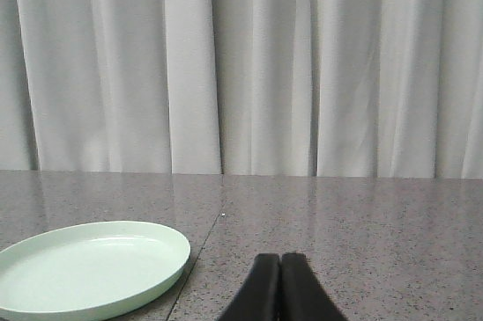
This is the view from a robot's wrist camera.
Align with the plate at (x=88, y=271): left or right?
left

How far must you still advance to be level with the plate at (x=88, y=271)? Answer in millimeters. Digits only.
269

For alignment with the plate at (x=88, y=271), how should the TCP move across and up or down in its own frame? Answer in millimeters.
187 left, then 172 down

